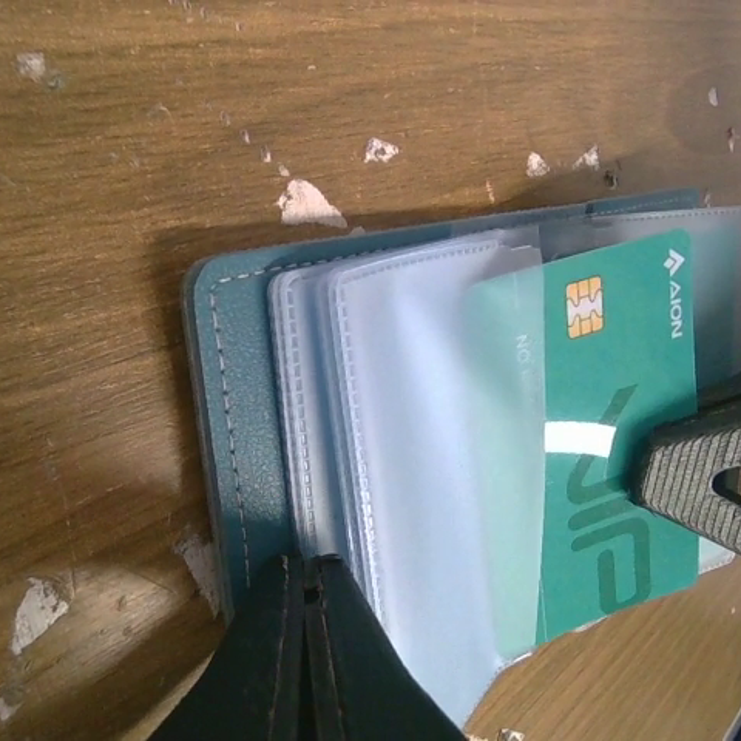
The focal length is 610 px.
Figure out the distance from the fingertips to the teal card at pixel (x=618, y=301). Answer in millimeters. Roughly is fine.
=> 82 millimeters
